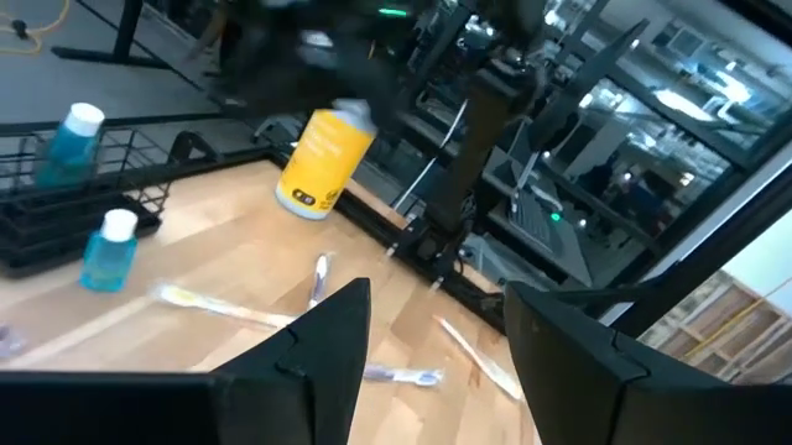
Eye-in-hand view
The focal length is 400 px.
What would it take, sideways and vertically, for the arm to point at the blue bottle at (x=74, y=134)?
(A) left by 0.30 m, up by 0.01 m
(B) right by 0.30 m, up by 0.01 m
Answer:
A
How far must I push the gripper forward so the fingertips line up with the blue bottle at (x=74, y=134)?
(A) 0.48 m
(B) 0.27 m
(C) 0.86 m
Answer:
B
